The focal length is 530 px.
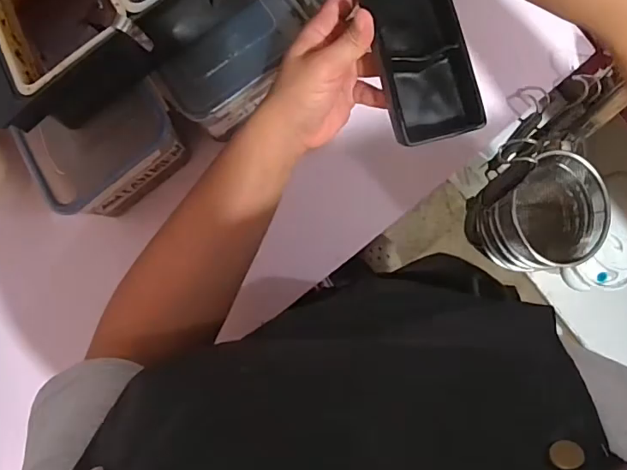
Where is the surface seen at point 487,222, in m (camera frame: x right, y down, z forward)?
(0.212, -0.012, 0.619)

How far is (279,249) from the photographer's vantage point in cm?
48.6

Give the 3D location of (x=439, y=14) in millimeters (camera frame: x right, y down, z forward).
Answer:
(91, -161, 352)

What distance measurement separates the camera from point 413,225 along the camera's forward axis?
4.375 feet

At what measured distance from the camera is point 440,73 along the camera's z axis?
356 millimetres

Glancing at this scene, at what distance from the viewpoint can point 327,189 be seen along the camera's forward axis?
488 millimetres

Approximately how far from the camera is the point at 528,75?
49.4 centimetres

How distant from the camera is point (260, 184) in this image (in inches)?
14.32

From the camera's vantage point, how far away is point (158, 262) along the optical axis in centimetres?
34.6

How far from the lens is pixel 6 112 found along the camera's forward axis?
0.29m

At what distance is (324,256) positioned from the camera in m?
0.49
